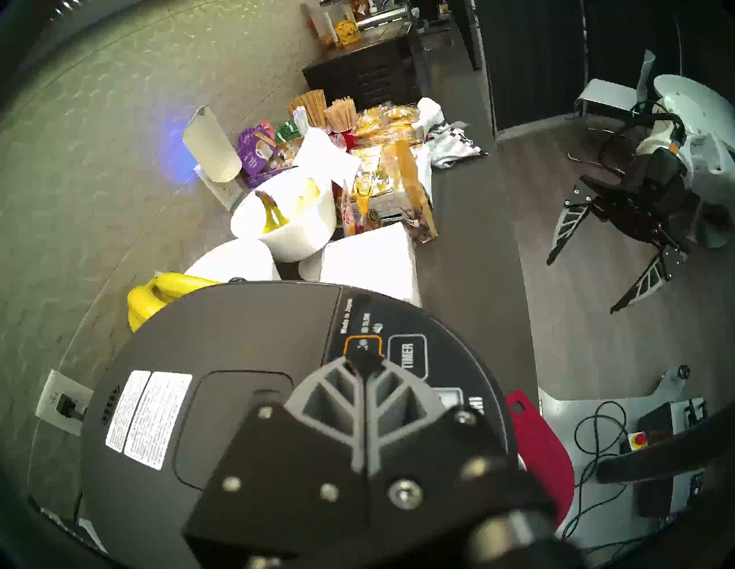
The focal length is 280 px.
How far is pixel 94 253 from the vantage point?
0.36m

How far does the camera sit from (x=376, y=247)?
51.2cm

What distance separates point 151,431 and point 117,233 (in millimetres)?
420

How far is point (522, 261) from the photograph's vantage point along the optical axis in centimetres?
146.6

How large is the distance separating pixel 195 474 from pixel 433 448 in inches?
4.57

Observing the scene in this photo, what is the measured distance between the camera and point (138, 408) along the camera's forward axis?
0.14m

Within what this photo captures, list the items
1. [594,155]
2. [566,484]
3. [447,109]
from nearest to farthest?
[566,484], [447,109], [594,155]

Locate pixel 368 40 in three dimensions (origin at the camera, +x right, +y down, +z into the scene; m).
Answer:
(0.010, -0.813, 0.828)

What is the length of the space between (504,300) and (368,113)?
730 millimetres

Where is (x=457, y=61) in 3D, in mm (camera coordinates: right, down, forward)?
(490, -1183, 1330)

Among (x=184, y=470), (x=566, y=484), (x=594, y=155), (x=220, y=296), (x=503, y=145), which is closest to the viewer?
(x=184, y=470)

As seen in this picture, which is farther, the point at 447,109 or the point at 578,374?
the point at 578,374

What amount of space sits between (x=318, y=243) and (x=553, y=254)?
397 mm

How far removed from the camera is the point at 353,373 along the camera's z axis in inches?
4.05

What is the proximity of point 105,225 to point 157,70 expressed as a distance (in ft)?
1.07

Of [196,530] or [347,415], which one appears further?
[347,415]

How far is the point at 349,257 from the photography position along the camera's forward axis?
525 mm

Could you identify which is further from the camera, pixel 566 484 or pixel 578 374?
pixel 578 374

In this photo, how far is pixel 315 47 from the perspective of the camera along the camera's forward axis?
1011 millimetres

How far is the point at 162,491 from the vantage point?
0.354 feet

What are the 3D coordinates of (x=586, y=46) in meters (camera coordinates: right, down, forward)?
(1.720, -1.839, 1.594)

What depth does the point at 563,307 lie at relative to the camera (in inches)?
49.52

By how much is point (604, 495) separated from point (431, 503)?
1.27 metres
